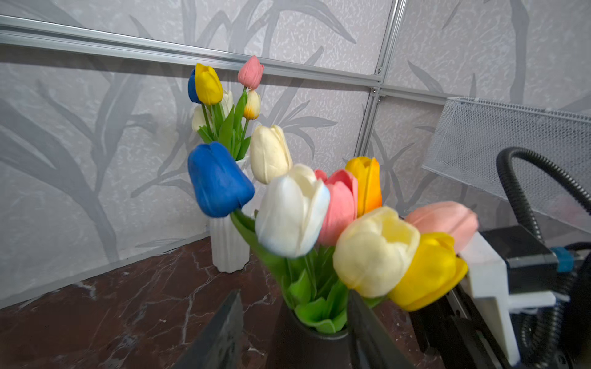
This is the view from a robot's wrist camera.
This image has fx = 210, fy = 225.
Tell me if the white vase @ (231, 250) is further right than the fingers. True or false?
false
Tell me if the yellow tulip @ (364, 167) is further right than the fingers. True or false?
true
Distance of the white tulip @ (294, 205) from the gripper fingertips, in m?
about 0.041 m
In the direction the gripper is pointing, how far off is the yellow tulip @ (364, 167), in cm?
about 6.7 cm
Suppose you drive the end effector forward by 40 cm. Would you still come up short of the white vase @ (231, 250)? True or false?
false
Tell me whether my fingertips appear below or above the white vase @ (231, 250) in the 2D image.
below
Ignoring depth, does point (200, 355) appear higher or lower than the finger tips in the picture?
lower
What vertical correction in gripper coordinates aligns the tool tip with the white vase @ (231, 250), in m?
0.216 m down
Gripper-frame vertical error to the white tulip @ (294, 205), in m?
0.035 m up
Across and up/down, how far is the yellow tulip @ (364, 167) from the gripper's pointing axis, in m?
0.048 m right, 0.035 m up
